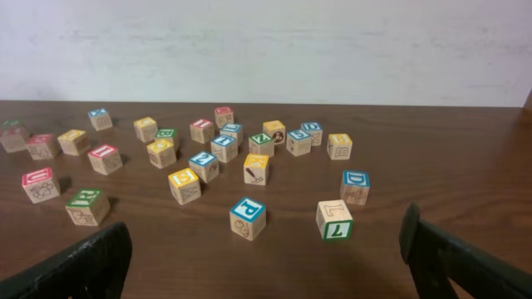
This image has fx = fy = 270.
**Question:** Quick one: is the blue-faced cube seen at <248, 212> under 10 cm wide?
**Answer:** Yes.

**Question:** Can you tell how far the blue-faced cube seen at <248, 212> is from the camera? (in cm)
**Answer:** 28.8 cm.

